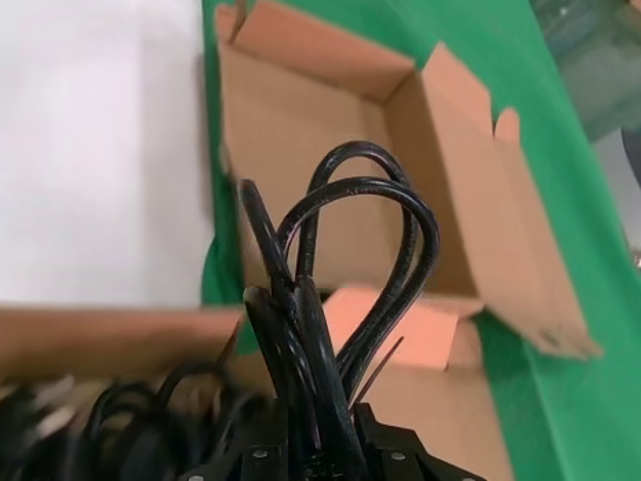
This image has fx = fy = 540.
(1) How far is the surface at x=247, y=359 from me, looking through this camera, in m? Format: JSON
Solution: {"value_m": 0.322}
(2) Report the depth value at the surface at x=353, y=246. In m, please. Format: JSON
Solution: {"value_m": 0.446}
(3) Determine the distance from the surface at x=200, y=51 to the surface at x=626, y=146. In m, please. Format: JSON
Solution: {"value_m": 2.220}
(4) Would you say the surface at x=90, y=378 is behind the surface at x=88, y=117, depth-wise, from the camera's view? Format: JSON
Solution: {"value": false}
(5) The surface at x=626, y=146 farther than the surface at x=8, y=461 by, in m? Format: JSON
Solution: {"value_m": 1.983}
